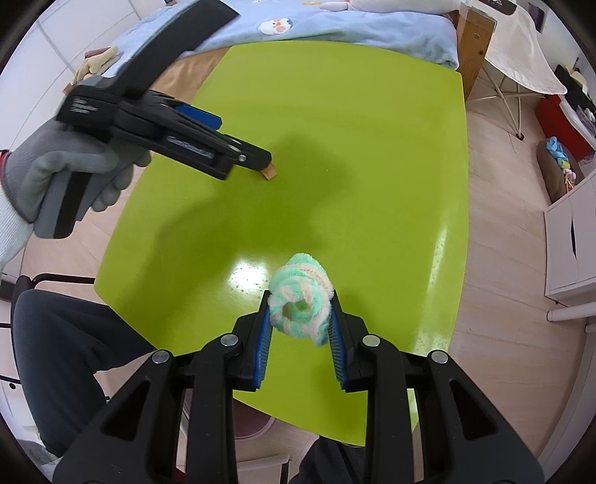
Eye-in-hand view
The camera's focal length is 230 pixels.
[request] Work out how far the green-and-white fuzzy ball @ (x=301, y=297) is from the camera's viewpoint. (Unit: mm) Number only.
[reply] 102
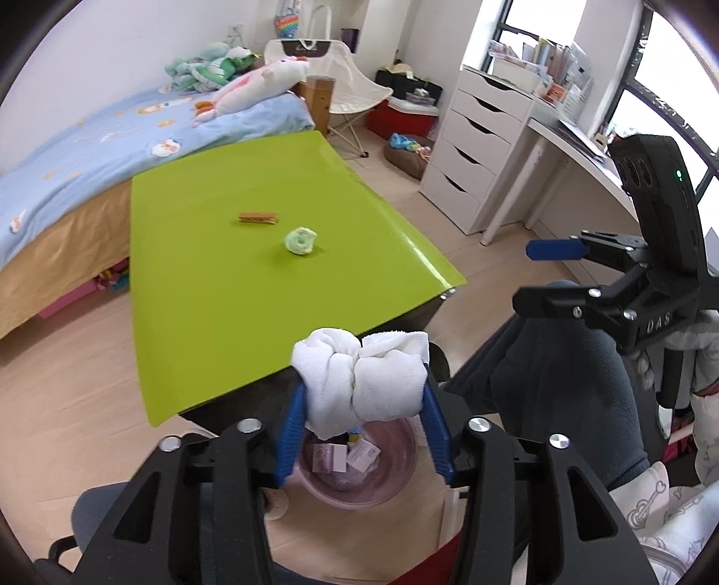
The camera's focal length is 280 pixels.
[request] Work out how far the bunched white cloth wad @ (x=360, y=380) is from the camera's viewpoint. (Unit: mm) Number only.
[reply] 107
